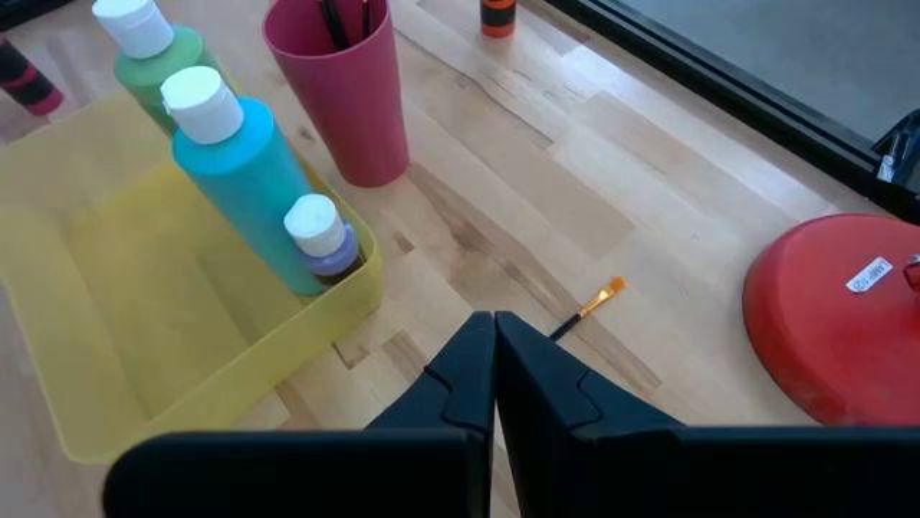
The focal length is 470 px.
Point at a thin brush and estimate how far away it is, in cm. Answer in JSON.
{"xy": [618, 282], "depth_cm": 31.5}
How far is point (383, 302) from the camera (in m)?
0.322
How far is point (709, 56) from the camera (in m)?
0.393
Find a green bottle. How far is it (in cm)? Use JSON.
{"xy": [164, 49], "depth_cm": 24.6}
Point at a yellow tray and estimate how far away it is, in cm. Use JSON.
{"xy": [167, 328], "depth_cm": 32.4}
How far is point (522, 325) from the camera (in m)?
0.097
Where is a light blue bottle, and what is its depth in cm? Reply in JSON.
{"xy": [232, 151], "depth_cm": 21.0}
